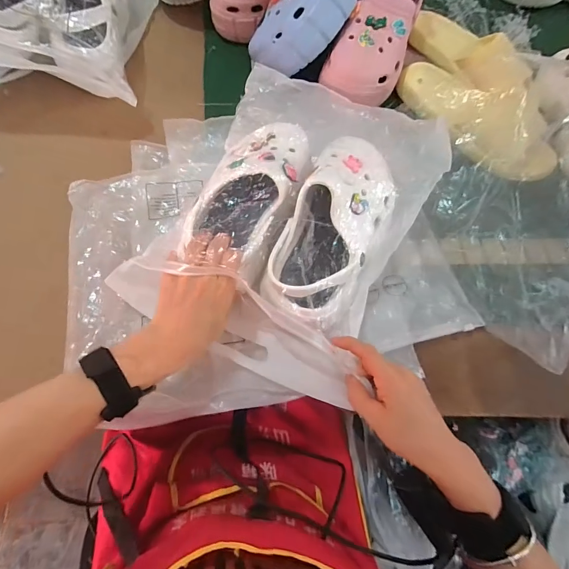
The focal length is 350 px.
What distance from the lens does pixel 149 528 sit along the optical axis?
0.410 m

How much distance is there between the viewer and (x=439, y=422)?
344mm

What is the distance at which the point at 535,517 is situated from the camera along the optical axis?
2.217 ft

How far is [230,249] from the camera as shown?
13.57 inches

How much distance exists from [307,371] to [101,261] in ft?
0.935

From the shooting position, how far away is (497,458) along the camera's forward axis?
57.6 cm

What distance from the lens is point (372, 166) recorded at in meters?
0.432

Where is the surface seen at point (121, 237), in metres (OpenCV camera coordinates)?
(-0.215, -0.063, 0.438)

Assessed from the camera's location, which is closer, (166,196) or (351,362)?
(351,362)

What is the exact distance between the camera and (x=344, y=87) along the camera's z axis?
20.48 inches

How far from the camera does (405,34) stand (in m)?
0.545

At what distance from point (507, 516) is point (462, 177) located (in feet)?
1.222

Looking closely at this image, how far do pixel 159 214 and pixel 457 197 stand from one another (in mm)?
395

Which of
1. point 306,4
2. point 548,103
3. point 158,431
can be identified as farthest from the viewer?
point 548,103

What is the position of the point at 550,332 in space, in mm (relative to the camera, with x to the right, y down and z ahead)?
(292, 52, 437)

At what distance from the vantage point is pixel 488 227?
527 mm

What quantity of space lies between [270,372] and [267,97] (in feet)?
1.230

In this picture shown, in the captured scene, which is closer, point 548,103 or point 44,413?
point 44,413

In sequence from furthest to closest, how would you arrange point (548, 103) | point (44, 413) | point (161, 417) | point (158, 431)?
1. point (548, 103)
2. point (158, 431)
3. point (161, 417)
4. point (44, 413)

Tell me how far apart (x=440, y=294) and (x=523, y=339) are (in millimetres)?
97

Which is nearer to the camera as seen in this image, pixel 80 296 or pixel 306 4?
pixel 80 296

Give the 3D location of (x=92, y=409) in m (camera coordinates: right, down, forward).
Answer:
(-0.153, 0.098, 0.267)

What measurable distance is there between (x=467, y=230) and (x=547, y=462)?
1.380ft
